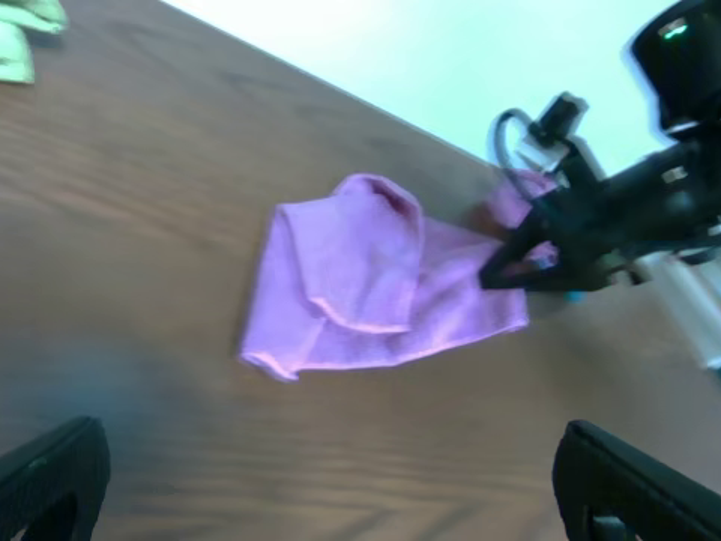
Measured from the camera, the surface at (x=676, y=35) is 288 millimetres away.
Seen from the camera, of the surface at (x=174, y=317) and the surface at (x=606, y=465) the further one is the surface at (x=174, y=317).
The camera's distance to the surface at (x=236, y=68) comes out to 528 millimetres.
